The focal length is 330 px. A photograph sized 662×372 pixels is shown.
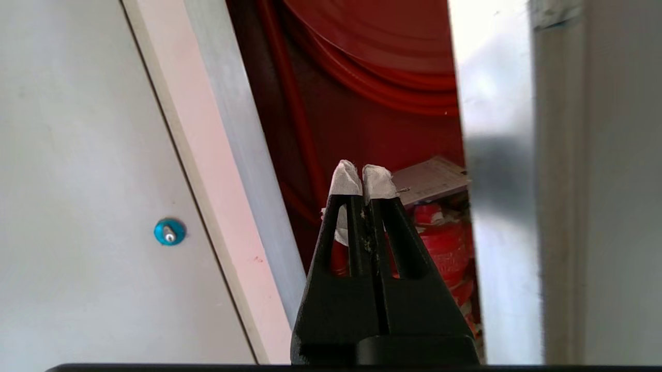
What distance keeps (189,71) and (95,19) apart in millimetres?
147

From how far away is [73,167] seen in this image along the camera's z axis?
52.0 centimetres

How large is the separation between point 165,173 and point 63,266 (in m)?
0.238

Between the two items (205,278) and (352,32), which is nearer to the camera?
(352,32)

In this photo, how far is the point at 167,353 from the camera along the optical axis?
0.626 m

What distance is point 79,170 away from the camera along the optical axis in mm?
523

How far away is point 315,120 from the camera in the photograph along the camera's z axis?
0.500 meters

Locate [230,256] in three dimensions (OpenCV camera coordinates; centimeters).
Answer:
(-17.2, 11.9, 57.3)

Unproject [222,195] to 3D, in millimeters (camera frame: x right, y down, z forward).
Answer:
(-176, 14, 541)

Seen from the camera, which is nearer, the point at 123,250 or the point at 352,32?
the point at 352,32

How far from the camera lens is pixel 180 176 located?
0.552 meters

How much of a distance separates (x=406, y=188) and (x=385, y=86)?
0.140 m

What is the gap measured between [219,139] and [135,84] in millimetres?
150

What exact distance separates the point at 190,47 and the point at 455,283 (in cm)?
51.6

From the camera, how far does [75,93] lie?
494 mm

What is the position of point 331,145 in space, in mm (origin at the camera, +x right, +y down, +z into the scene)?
(2, -65, 519)

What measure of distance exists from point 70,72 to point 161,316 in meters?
0.432

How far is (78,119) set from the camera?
50.4 centimetres

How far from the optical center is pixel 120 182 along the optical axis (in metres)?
0.538

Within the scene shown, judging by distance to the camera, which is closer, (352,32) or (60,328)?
(352,32)

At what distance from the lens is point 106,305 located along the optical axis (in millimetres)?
584
